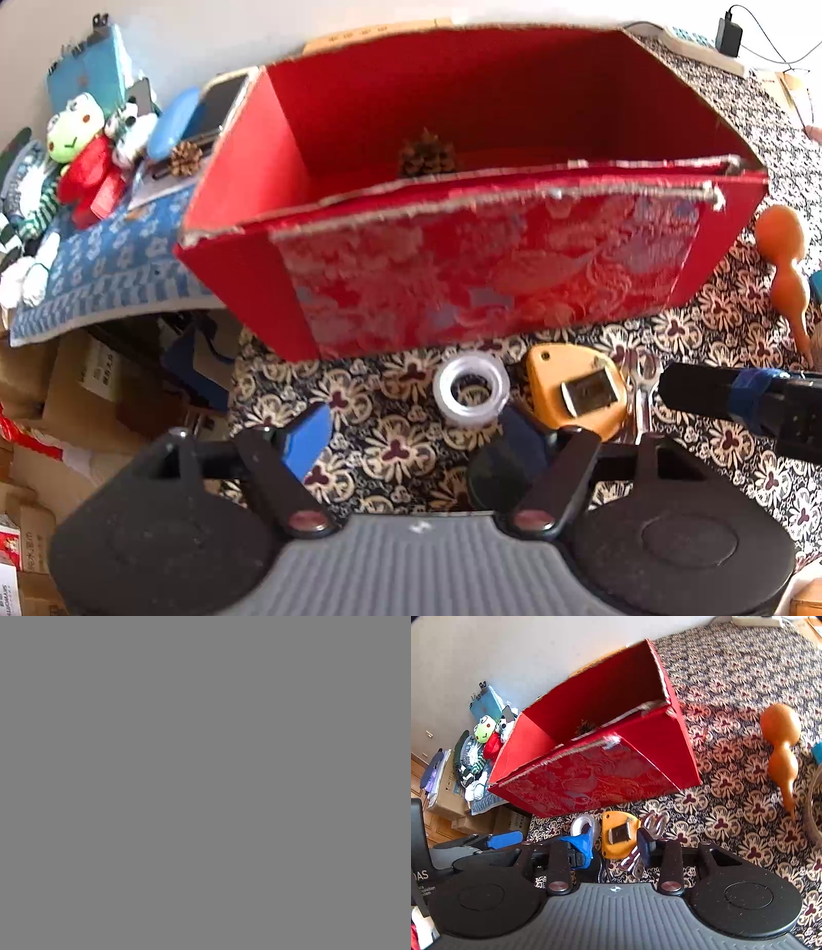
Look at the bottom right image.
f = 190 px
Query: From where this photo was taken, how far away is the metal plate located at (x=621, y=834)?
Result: 8.8 inches
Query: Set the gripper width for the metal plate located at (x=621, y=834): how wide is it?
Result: 0.8 inches
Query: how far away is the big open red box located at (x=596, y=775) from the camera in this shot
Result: 8.2 inches
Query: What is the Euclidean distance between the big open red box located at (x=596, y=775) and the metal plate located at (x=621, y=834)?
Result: 3.0 inches
